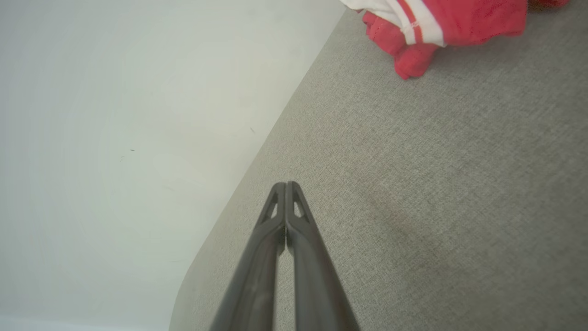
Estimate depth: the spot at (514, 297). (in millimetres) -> It's 97 millimetres away.
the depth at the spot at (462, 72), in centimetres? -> That's 15.4 centimetres.
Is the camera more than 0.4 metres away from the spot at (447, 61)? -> no
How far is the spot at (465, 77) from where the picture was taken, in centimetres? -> 15.1 centimetres or so.
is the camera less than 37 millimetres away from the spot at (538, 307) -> no
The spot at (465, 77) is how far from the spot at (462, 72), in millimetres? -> They're about 5 millimetres apart.
